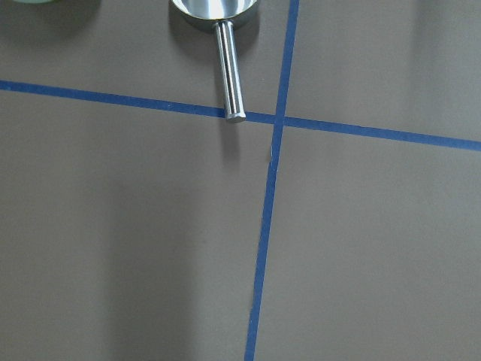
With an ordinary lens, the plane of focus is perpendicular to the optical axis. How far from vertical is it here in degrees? 89
